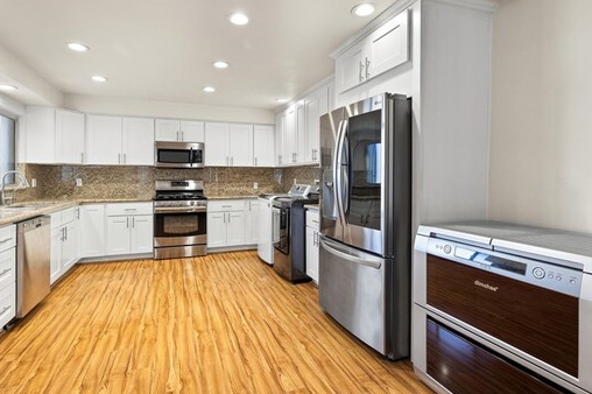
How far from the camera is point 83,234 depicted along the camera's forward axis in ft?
14.5

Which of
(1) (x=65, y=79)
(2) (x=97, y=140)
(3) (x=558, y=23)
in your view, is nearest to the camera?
(3) (x=558, y=23)

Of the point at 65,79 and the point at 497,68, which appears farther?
the point at 65,79

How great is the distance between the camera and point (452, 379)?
178 centimetres

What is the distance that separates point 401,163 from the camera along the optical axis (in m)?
2.11

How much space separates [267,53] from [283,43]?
271 mm

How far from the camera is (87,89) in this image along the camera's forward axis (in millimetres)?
4237

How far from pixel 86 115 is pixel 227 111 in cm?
210

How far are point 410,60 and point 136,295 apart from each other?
132 inches

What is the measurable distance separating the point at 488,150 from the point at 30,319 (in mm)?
3938

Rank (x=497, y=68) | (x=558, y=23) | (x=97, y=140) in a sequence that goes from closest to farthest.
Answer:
(x=558, y=23), (x=497, y=68), (x=97, y=140)

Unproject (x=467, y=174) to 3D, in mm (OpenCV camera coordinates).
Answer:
(1171, -163, 2211)

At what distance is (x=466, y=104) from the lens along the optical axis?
2.18 metres

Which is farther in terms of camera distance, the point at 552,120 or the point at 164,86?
the point at 164,86

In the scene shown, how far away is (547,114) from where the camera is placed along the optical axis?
1937mm

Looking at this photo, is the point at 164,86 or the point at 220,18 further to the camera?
the point at 164,86

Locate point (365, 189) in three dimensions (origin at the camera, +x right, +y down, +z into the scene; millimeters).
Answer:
(483, -60, 2253)

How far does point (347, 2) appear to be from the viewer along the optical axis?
83.0 inches

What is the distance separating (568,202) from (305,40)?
2194mm

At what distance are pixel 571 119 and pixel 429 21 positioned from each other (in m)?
1.00

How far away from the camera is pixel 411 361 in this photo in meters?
2.12

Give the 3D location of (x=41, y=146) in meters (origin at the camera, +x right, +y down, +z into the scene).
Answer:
(-3.44, -0.69, 4.14)

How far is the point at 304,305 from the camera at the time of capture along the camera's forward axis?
3161 millimetres
